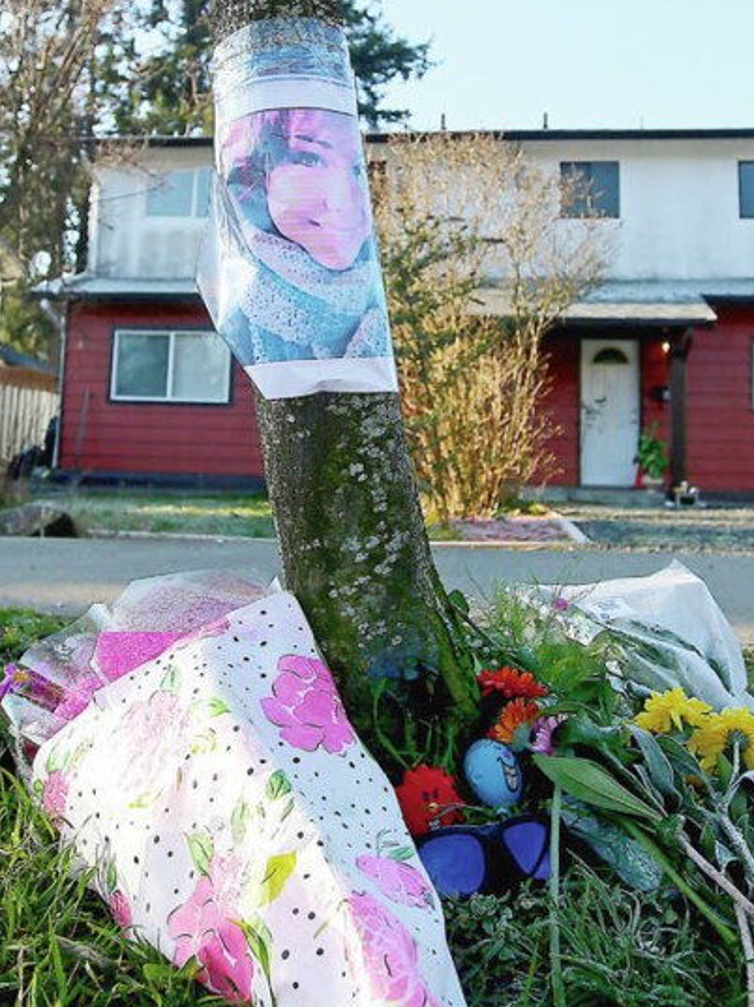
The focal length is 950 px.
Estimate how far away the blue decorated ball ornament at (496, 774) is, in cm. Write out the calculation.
Endpoints: (493, 739), (493, 808)
Physical span ≈ 10.5 cm
Apparent span = 808 - 739 = 69 px
Distance from the camera = focal length * physical span / apparent span = 950 * 10.5 / 69 = 144.6 cm
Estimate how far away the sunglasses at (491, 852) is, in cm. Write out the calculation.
Endpoints: (424, 870), (550, 842)
Physical span ≈ 18.0 cm
Apparent span = sqrt((550 - 424)^2 + (870 - 842)^2) = 129 px
Distance from the camera = focal length * physical span / apparent span = 950 * 18.0 / 129 = 132.6 cm
